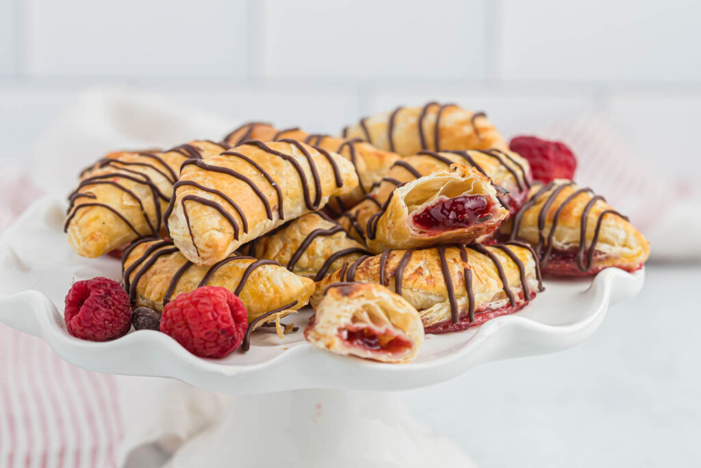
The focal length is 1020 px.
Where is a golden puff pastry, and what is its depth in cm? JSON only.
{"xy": [449, 282], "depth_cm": 29.4}
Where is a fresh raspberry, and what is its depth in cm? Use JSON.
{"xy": [206, 321], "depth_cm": 26.5}
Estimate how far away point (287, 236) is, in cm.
32.4
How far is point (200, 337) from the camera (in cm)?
26.5
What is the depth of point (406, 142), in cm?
38.7
